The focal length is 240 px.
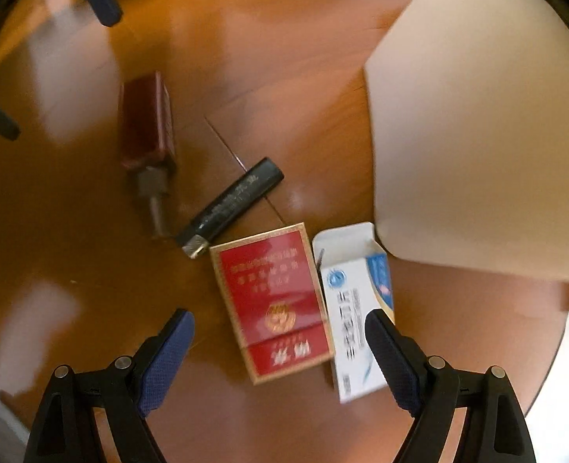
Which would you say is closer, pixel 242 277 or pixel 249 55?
pixel 242 277

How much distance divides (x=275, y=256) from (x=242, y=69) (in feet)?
0.520

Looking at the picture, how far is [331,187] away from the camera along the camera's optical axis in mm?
178

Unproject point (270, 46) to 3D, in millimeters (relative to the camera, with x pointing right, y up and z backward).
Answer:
(-12, 175, -179)

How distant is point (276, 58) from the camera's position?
0.179 meters

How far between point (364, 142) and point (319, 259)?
0.352 feet

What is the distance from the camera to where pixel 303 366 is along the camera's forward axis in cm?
15.5

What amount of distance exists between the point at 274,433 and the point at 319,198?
7.91 inches

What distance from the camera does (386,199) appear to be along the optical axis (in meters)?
0.173

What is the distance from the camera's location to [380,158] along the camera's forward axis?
179 millimetres

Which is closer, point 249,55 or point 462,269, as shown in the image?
point 249,55

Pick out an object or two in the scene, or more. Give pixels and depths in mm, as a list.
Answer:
- black lighter [232,206]: 157 mm
- red cigarette pack [275,300]: 154 mm

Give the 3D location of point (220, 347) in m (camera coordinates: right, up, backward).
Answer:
(-0.045, -0.081, -0.152)

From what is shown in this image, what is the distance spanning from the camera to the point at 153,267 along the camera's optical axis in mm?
147

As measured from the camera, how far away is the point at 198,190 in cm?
15.8

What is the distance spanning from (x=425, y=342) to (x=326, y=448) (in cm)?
14.5

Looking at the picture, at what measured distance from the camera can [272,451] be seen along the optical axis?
0.151 meters

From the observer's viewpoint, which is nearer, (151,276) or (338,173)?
(151,276)
